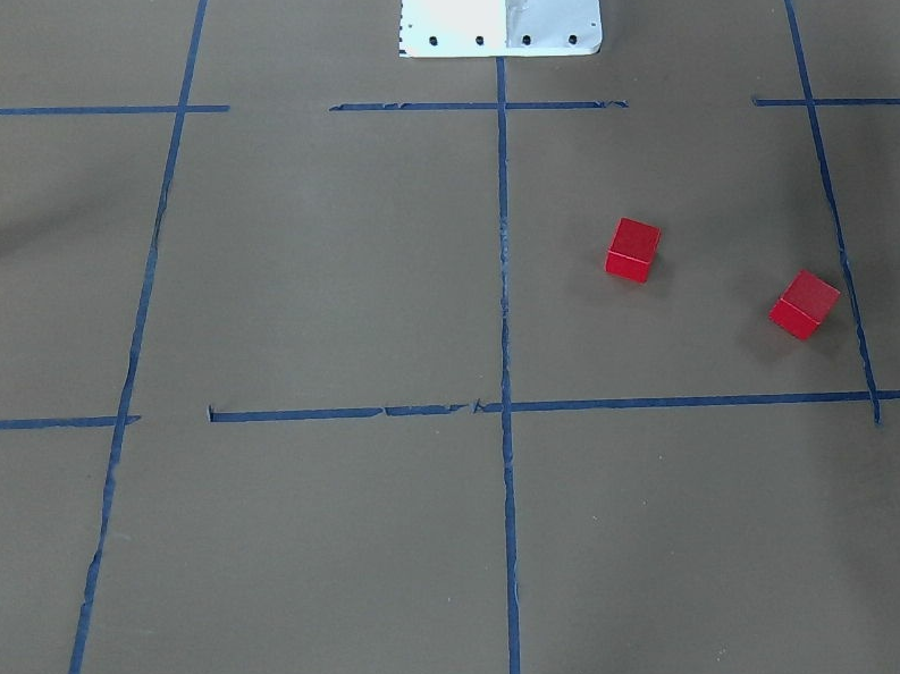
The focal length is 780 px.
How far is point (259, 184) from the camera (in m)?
0.933
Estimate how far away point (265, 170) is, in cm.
94.3
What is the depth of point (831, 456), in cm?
83.1
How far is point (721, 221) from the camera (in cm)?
94.1
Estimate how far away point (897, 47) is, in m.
1.066
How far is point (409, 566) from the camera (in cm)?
76.8
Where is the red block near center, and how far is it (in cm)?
(632, 251), 86.2 cm
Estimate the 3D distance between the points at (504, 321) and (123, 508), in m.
0.426
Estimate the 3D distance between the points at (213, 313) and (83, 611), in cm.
31.5
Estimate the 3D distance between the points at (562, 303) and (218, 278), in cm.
38.8
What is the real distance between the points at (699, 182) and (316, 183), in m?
0.464
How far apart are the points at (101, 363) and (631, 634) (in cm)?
62.1
